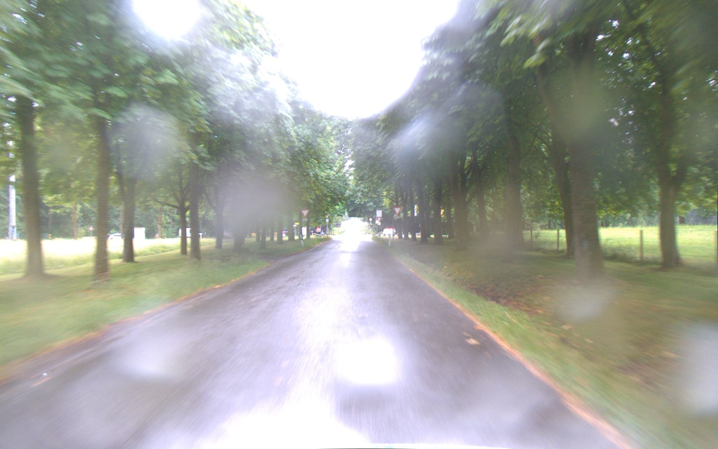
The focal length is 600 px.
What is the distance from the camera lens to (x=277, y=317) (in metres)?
10.1

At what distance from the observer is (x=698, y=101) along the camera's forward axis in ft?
67.8

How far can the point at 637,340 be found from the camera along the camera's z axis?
9.51 metres

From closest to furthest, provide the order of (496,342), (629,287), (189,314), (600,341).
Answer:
1. (496,342)
2. (600,341)
3. (189,314)
4. (629,287)

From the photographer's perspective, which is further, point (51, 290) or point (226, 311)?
point (51, 290)

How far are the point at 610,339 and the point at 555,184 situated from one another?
25.4m

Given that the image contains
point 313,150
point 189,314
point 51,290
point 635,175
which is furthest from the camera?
point 313,150

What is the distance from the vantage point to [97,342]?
8.60 metres

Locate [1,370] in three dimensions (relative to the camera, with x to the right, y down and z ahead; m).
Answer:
(-3.94, 1.55, 6.54)

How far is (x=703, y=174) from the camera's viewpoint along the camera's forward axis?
23.4 metres

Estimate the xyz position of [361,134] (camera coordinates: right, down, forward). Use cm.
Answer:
(-24, -490, 3609)

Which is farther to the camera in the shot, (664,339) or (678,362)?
(664,339)

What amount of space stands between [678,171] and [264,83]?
15.5m

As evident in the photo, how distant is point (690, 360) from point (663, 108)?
14.9 metres

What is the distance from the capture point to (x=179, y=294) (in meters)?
13.8

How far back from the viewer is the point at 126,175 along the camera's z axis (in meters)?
30.1

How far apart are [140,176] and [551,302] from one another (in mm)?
24383

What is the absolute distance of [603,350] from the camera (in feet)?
31.1

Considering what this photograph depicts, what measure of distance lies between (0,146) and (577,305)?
23.1 m

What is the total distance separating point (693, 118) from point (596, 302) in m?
11.6

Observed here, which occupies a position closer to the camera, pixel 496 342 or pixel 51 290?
pixel 496 342

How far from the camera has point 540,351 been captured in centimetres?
717

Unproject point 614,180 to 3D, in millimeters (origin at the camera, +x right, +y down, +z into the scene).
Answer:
(12861, -1972, 31041)
